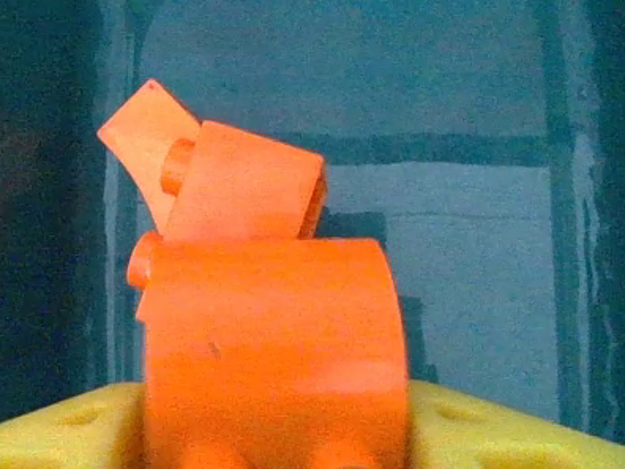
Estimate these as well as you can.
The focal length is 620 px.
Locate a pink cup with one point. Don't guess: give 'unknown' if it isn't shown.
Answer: unknown
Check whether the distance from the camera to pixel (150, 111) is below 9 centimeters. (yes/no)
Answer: no
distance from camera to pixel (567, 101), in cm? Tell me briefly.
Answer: Looks like 16.6 centimeters.
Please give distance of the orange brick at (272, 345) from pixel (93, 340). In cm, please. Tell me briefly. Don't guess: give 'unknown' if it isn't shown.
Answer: Straight line: 10.4 centimeters.
